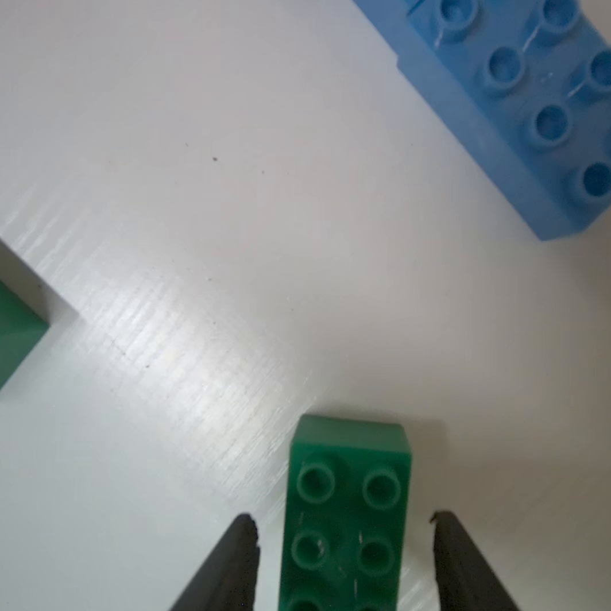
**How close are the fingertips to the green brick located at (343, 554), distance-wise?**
3 mm.

